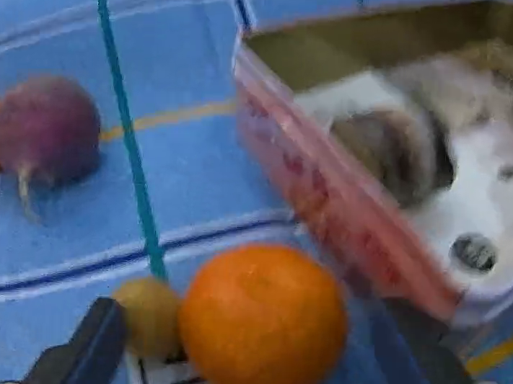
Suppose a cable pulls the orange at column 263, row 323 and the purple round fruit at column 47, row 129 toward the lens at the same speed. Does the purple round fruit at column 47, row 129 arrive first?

no

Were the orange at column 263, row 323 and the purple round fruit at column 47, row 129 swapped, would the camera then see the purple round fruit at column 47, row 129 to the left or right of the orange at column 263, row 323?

right

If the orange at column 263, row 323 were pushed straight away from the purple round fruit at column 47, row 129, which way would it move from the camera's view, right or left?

right

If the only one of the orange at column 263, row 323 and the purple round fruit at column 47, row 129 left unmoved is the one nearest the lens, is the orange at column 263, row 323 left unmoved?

yes

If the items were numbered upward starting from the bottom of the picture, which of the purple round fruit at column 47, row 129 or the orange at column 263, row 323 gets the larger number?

the purple round fruit

